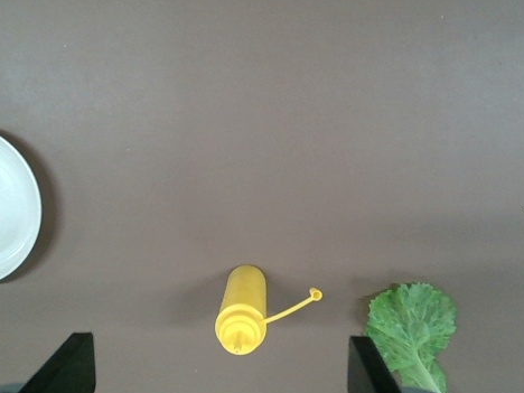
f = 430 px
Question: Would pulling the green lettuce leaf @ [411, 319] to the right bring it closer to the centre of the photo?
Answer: no

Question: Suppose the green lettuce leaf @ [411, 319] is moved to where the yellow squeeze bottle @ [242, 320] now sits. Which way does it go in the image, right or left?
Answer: left

